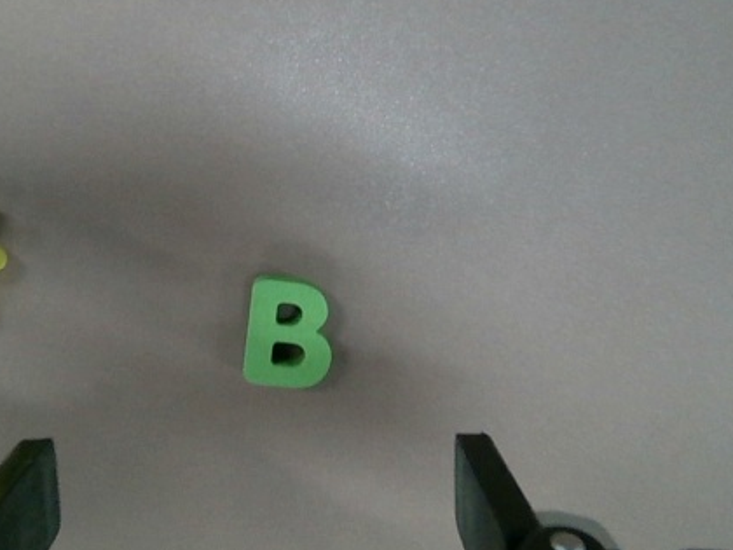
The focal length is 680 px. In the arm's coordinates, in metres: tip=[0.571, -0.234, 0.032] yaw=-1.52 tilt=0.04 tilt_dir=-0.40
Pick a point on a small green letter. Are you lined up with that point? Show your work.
Small green letter: pixel (288, 355)
Where the gripper would land: (262, 391)
Gap right in the image ~ 0.008 m
Gap up in the image ~ 0.012 m
Image right, in the arm's axes = (cos(yaw), sin(yaw)) = (cos(-1.52), sin(-1.52)) = (0.051, -0.999)
Image up, in the arm's axes = (-sin(yaw), cos(yaw)) = (0.999, 0.051)
Move = gap right * image right + gap up * image up = 0.008 * (0.051, -0.999) + 0.012 * (0.999, 0.051) = (0.012, -0.007) m
New position = tip + move = (0.571, -0.234) + (0.012, -0.007) = (0.583, -0.241) m
Length of the move = sqrt(0.012**2 + (-0.007)**2) = 0.014 m
Lined up (within 0.02 m)? 0.014 < 0.02, so yes
